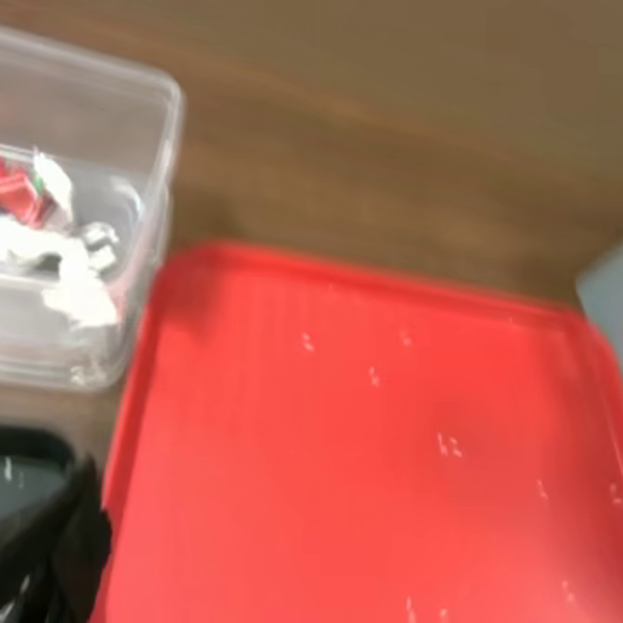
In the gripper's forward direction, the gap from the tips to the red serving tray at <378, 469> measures 237 millimeters.
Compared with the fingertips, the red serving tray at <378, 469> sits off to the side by 1 millimeter right.
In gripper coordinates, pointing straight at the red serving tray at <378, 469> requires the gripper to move down.
